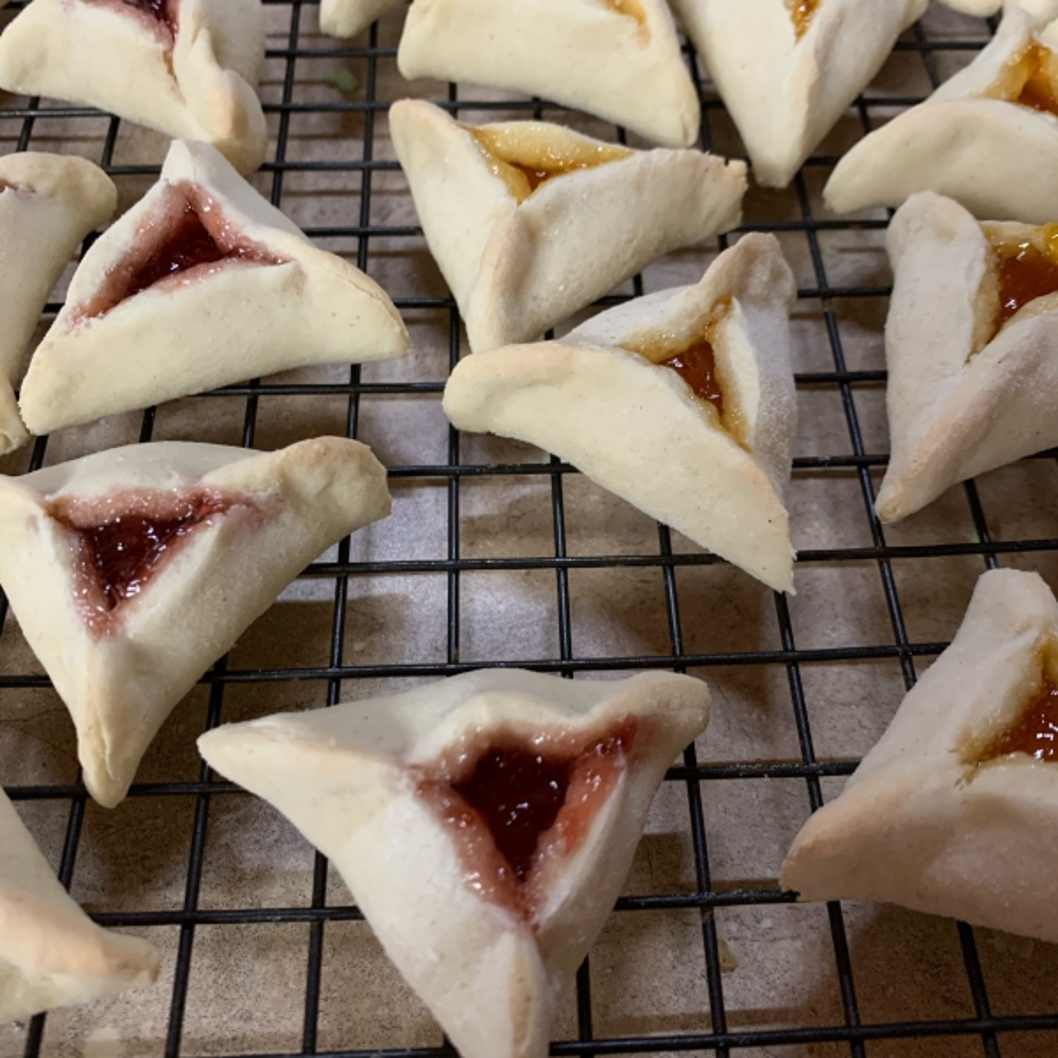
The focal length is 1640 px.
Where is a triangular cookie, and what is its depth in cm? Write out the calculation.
Position in the image: (198, 302)
Edges: (39, 348), (353, 267)
Apparent size = √((353 − 39)² + (348 − 267)²) = 324 px
Actual size ≈ 5.6 cm
Distance from the camera = focal length × actual size / apparent size = 1640 × 5.6 / 324 = 28.3 cm
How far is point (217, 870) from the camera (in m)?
0.265
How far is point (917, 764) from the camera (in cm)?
25.0
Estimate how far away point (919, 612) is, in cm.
28.9
